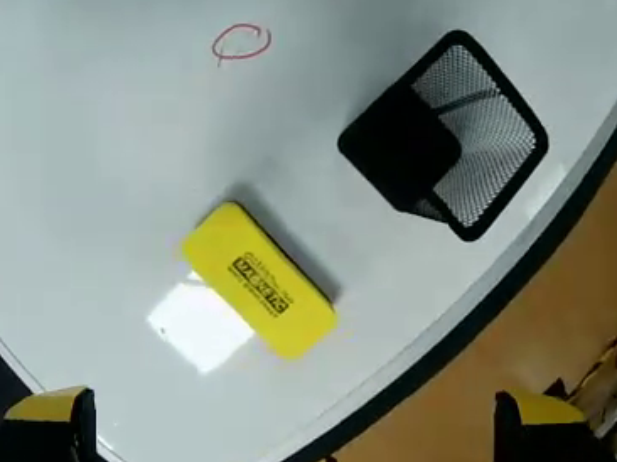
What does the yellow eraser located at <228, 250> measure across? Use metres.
The yellow eraser located at <228, 250>: about 0.049 m.

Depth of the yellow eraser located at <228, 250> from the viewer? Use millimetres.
222 mm or so.

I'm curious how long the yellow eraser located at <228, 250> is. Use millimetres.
around 109 mm

